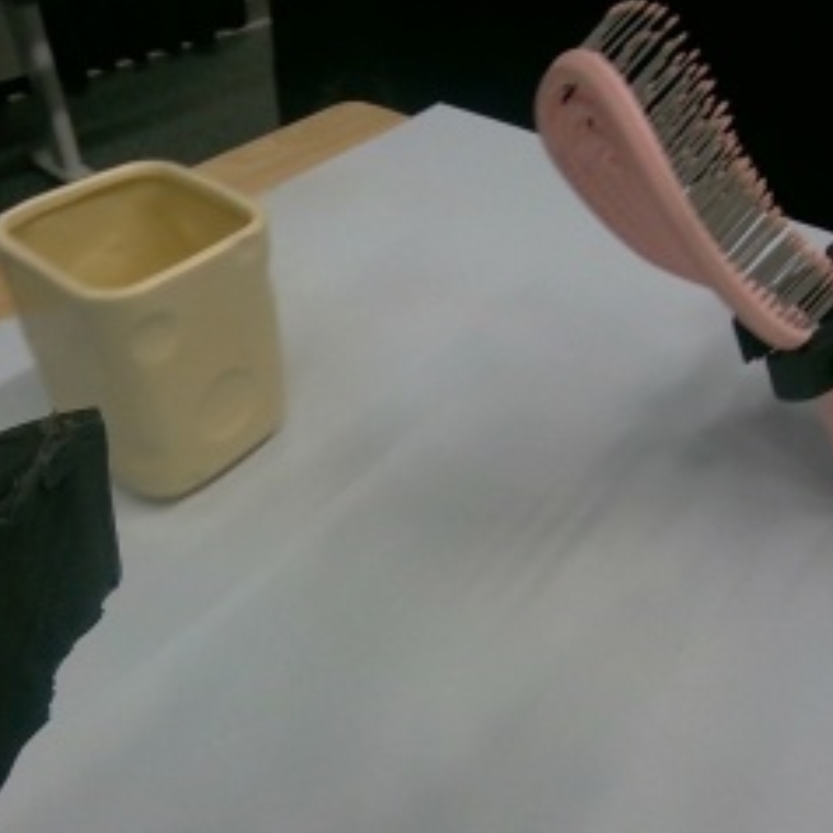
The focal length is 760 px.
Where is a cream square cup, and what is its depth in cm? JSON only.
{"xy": [131, 253], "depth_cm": 33.0}
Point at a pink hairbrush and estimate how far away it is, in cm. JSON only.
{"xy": [649, 159], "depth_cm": 19.8}
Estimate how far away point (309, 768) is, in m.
0.249
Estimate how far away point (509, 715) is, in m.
0.265
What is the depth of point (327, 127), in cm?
64.6
